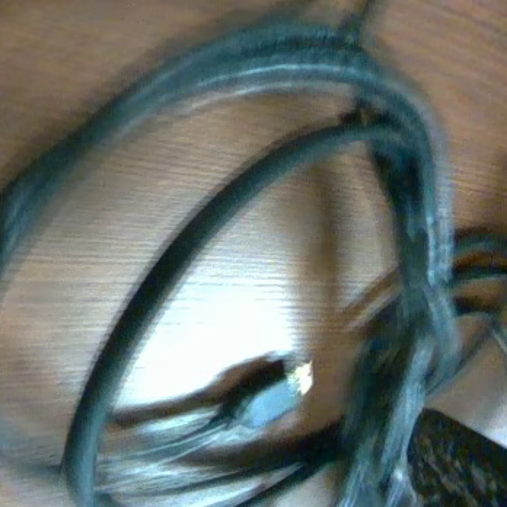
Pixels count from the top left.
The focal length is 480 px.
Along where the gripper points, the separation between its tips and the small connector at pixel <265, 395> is 2 inches.
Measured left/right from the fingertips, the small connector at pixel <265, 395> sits 1 inch to the right.
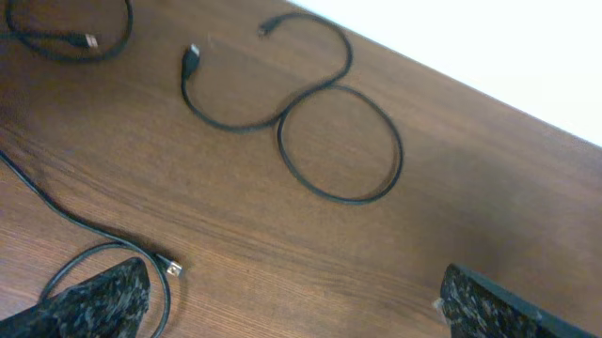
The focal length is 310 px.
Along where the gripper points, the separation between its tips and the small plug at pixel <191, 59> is 14 inches.
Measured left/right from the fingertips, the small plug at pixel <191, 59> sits 6 inches to the left.
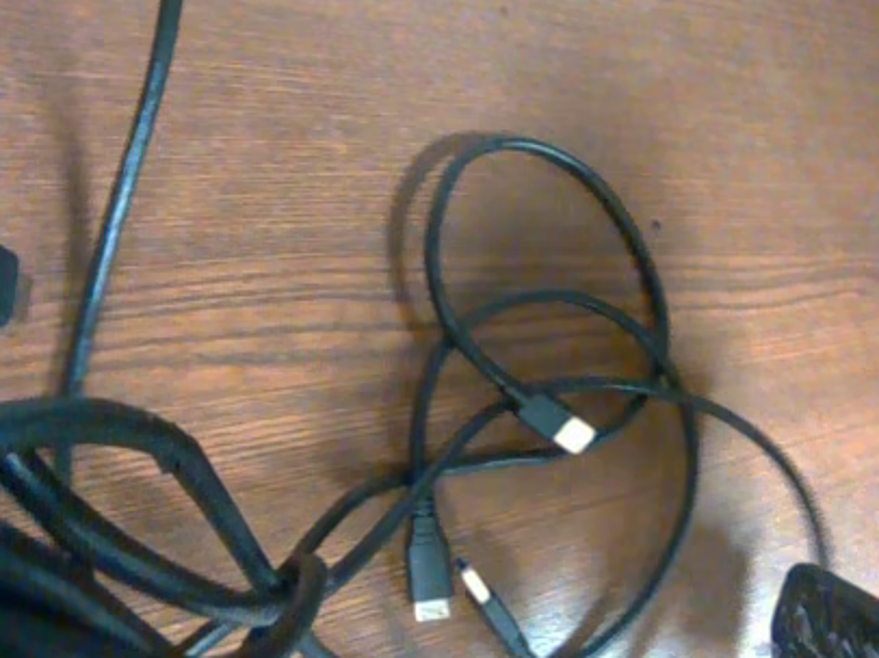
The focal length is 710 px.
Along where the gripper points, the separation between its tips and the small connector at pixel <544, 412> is 6 inches.
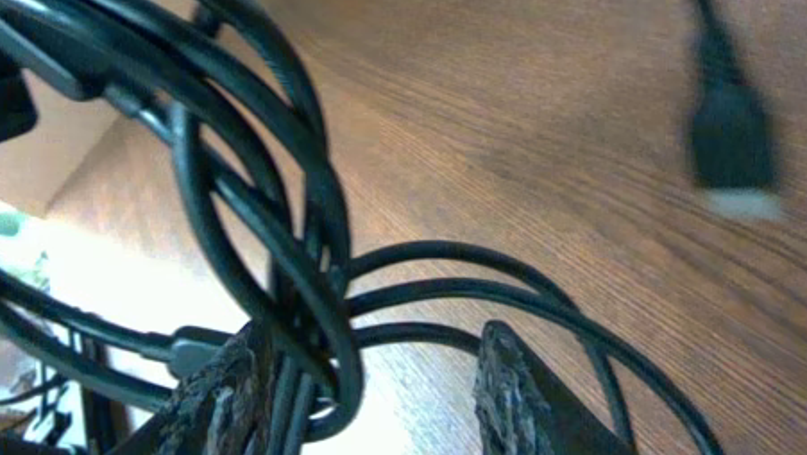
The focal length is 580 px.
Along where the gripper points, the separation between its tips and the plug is 6 inches.
